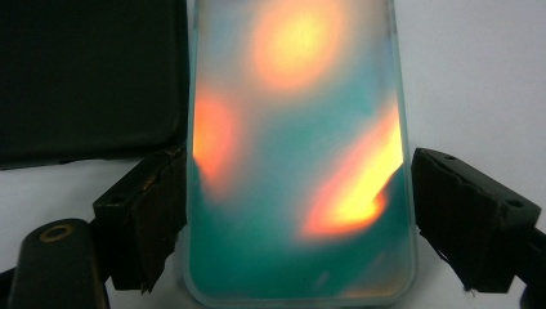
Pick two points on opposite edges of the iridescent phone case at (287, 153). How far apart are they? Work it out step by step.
True span ≈ 6.6 cm
Endpoints: (192, 153), (406, 153)
Span in pixels = 406 - 192 = 214 px
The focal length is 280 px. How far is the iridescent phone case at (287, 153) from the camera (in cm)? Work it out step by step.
Distance = focal length · true span / span in pixels = 280 · 6.6 / 214 = 8.6 cm
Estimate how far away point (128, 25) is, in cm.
9.8
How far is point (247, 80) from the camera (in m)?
0.09
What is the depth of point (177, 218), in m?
0.08
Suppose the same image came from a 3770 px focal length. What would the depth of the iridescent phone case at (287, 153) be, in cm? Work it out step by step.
Distance = focal length · true span / span in pixels = 3770 · 6.6 / 214 = 116.3 cm
